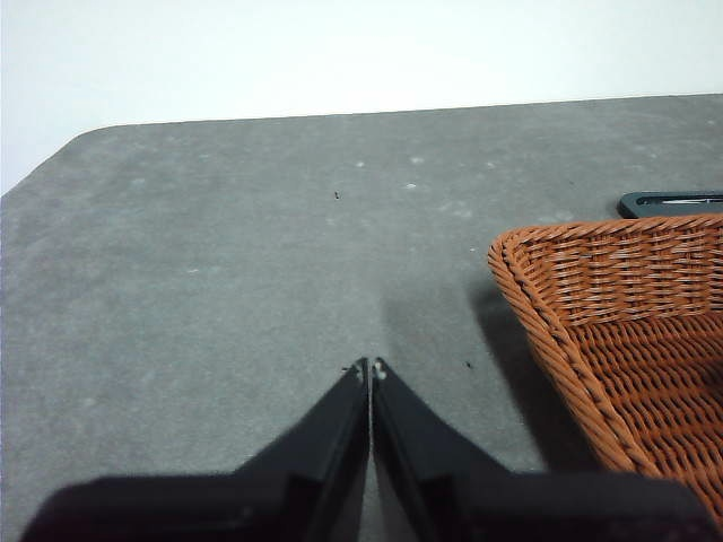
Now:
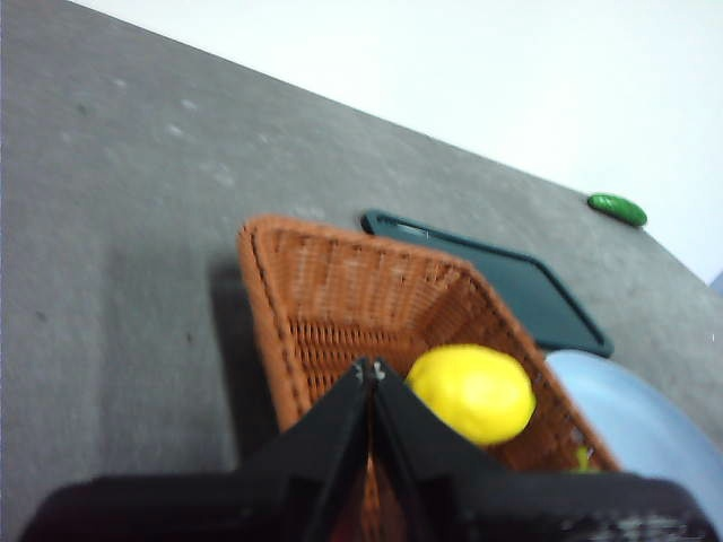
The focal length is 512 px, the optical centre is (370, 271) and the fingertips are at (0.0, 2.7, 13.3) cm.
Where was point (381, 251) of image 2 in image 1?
[653, 233]
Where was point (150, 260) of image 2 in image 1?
[418, 302]
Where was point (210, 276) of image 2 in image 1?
[473, 303]
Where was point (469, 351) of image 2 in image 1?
out of view
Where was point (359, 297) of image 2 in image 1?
[641, 290]
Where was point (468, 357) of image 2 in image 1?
out of view
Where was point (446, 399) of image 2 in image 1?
out of view
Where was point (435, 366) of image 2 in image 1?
out of view
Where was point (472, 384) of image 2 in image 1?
out of view
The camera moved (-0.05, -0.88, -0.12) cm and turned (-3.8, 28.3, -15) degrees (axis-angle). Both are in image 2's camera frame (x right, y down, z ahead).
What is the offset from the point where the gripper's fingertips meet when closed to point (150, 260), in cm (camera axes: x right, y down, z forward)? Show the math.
Same point in image 1: (418, 302)
Lens distortion: small
Without the rotation = (418, 302) rotated by (3.8, -28.3, 15) degrees = (150, 246)
Shift in y = 246 - 260 = -14 px
Pixels from centre = 246 - 271 = -25 px
Depth = (focal length * move down - pixels from centre * move ahead) / shift = (512 * (-0.88) - (-25) * (-0.12)) / (-14) = (-450.56 - 3) / (-14) = -453.56 / (-14) = 32.4 cm
Right of the camera = (x - centre x) * depth / focal length = (150 - 370) * 32.4 / 512 = -13.9 cm
Down from the camera = (y - centre y) * depth / focal length = (260 - 271) * 32.4 / 512 = -0.7 cm
Offset = (right, down, depth) - fingertips = (-13.9, -0.7, 32.4) - (0.0, 2.7, 13.3) = (-13.9, -3.4, 19.1) cm
Between the fingers? no
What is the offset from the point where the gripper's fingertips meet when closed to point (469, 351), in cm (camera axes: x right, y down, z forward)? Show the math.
Same point in image 1: out of view, so can't triangulate
Depth ~ 30.0 cm
Right of the camera = (x - centre x) * depth / focal length = (469 - 370) * 30.0 / 512 = 5.8 cm
Down from the camera = (y - centre y) * depth / focal length = (351 - 271) * 30.0 / 512 = 4.7 cm
Offset = (right, down, depth) - fingertips = (5.8, 4.7, 30.0) - (0.0, 2.7, 13.3) = (5.8, 2.0, 16.7) cm
Between the fingers? no
